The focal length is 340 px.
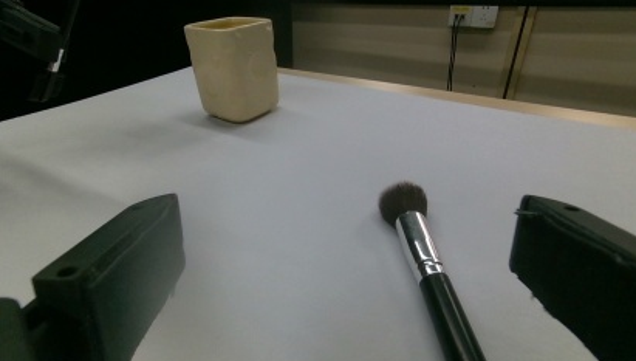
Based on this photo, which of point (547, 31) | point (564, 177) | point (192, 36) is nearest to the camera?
point (564, 177)

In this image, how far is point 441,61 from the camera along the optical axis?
1.415m

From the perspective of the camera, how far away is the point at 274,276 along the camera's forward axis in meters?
0.207

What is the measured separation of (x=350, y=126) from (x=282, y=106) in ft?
0.377

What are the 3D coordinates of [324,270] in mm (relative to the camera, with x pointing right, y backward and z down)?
(4, -210, 56)

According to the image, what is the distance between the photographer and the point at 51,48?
0.249m

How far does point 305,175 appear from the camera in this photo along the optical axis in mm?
304

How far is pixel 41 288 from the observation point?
5.2cm

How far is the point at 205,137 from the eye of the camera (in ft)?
1.267

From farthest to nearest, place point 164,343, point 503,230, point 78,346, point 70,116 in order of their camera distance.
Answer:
1. point 70,116
2. point 503,230
3. point 164,343
4. point 78,346

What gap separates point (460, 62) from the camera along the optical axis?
1386 mm

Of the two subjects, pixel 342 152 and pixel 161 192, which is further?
pixel 342 152

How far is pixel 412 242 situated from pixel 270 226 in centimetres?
10.2

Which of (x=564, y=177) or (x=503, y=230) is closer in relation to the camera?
(x=503, y=230)

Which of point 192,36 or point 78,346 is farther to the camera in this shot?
point 192,36

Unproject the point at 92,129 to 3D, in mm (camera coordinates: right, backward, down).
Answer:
(-290, -426, -66)

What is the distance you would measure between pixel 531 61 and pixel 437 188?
131.0cm

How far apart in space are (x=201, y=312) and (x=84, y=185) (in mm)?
208

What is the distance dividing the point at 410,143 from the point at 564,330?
214 millimetres

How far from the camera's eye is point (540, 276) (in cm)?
8.0

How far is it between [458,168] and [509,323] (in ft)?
0.514

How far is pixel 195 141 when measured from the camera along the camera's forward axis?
37.7 cm

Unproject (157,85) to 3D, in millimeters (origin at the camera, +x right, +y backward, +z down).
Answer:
(-279, -578, -164)
